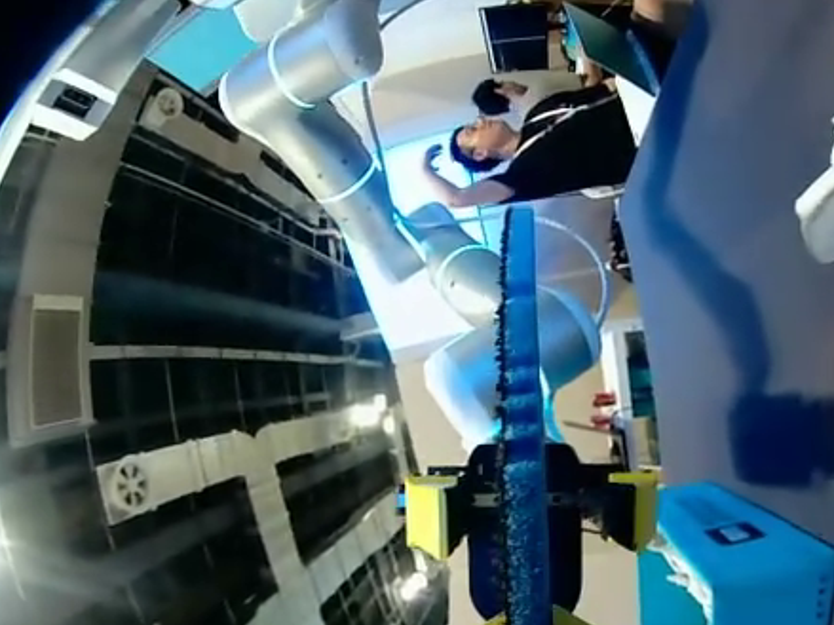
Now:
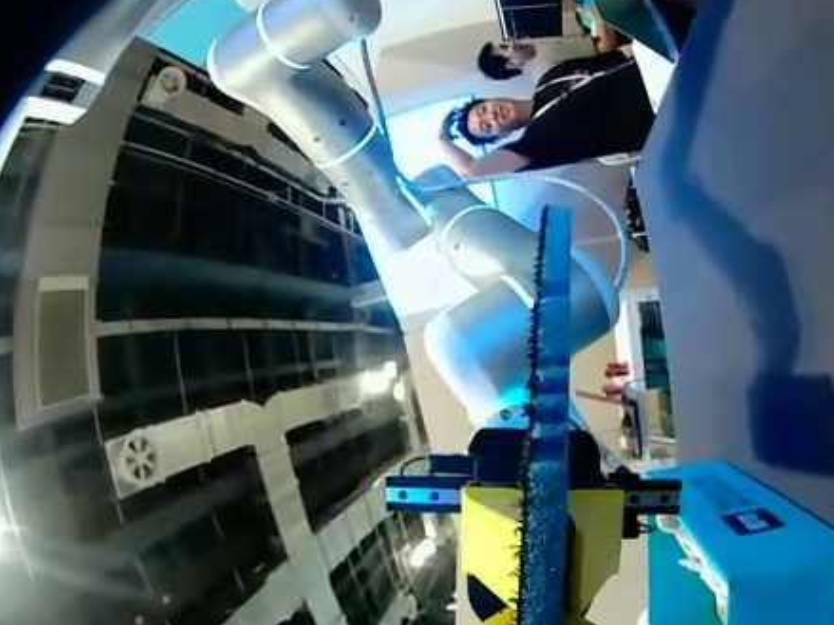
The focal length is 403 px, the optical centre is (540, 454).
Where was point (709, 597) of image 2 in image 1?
[697, 609]
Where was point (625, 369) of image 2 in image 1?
[613, 399]
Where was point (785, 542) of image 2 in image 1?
[765, 550]
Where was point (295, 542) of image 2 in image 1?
[286, 574]
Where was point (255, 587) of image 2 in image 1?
[246, 619]
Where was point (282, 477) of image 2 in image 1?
[272, 509]
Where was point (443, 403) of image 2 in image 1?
[439, 434]
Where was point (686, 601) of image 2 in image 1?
[676, 616]
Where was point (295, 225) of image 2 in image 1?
[285, 255]
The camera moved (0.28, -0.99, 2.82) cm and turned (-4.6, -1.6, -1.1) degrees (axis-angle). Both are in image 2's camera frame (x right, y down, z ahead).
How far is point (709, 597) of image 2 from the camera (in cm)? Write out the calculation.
In image 1: (697, 609)
Lens distortion: too large to triangulate
Depth ≈ 66.6 cm
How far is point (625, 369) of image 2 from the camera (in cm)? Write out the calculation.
In image 1: (613, 399)
Lens distortion: small
With the camera's turn undone = (613, 399) rotated by (4.6, 1.6, 1.1) degrees = (627, 367)
Disparity in x = 627 - 625 = 2 px, too small to triangulate
Depth ≈ 170.9 cm
